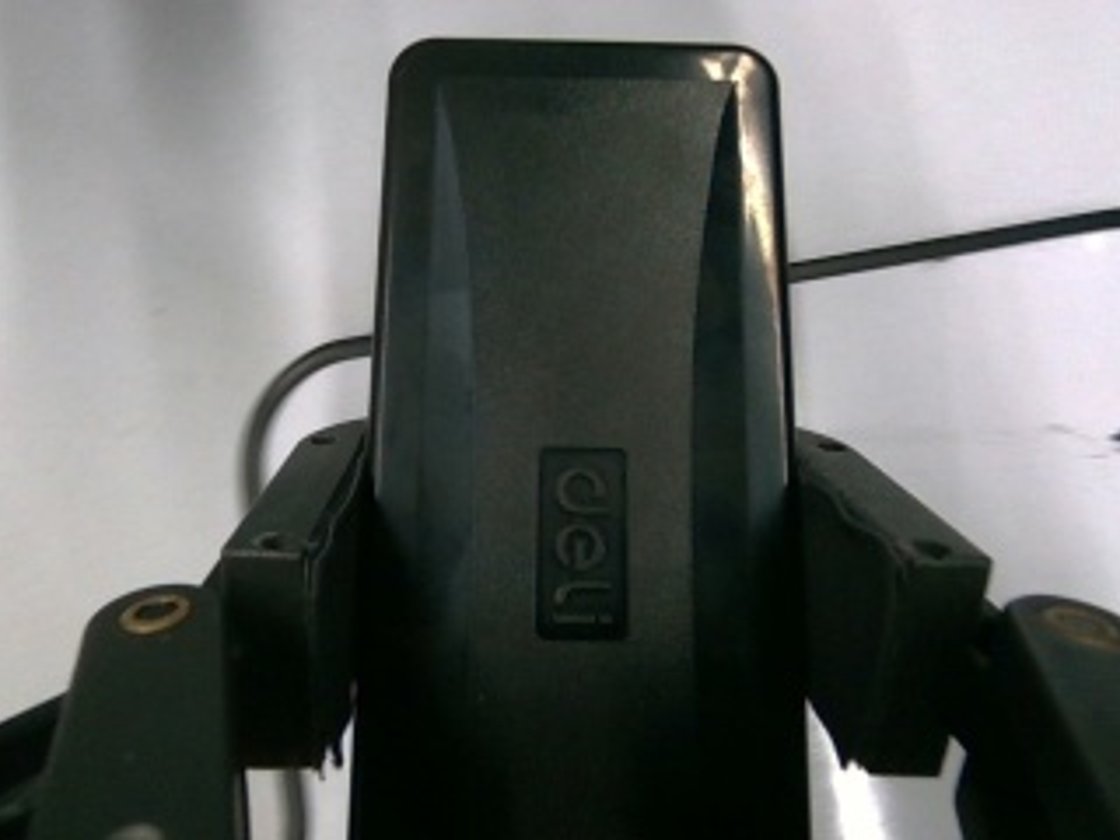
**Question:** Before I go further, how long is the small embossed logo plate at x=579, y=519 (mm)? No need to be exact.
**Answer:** 19 millimetres

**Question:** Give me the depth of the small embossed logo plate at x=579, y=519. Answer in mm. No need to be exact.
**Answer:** 77 millimetres

